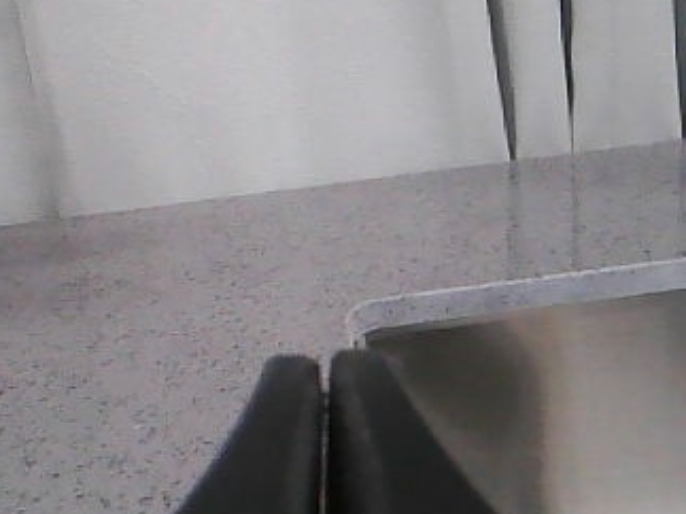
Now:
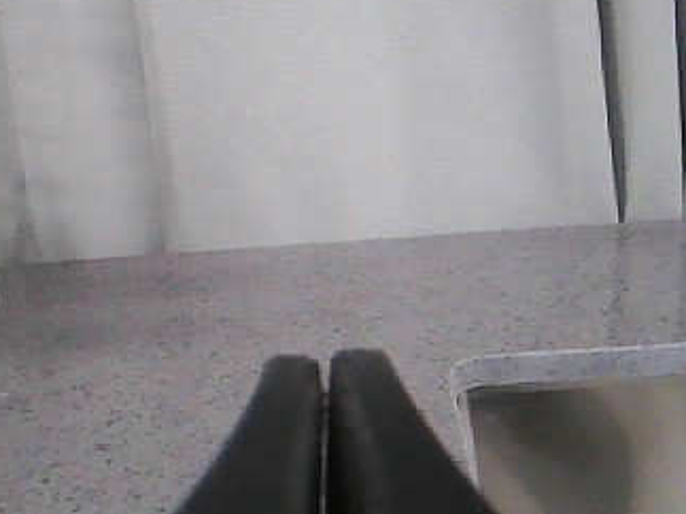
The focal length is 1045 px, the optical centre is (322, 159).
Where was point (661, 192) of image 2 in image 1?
[549, 130]
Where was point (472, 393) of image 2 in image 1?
[370, 336]
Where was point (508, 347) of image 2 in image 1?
[406, 289]
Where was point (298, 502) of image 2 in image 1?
on the gripper
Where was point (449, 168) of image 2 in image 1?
[341, 118]
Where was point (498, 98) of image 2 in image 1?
[386, 45]
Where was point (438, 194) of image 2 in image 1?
[332, 144]
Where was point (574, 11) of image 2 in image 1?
out of view
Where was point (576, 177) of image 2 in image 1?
[467, 120]
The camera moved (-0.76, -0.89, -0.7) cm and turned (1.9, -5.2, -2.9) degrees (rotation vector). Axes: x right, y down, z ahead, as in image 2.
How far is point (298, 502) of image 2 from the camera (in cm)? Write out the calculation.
In image 1: it moves with the camera, so can't triangulate
Depth ~ 8.4 cm
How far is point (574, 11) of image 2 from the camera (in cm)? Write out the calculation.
In image 1: out of view, so can't triangulate
Depth ~ 66.8 cm
